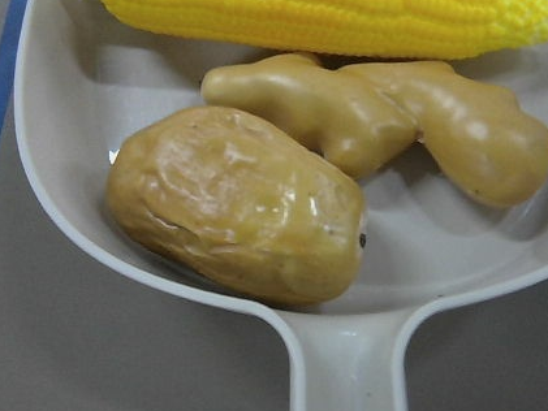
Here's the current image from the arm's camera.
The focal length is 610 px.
* **distance from camera to the surface at [516, 3]:** 22.2 cm
* **the surface at [443, 345]–the surface at [244, 325] distance:** 8.2 cm
* **depth to the surface at [418, 119]:** 22.2 cm
* **camera-to-surface at [244, 325] distance:** 24.8 cm
* **the surface at [492, 401] depth (from camera):** 23.6 cm
* **distance from camera to the surface at [443, 345]:** 24.1 cm
* **the surface at [149, 321] camera range:** 25.1 cm
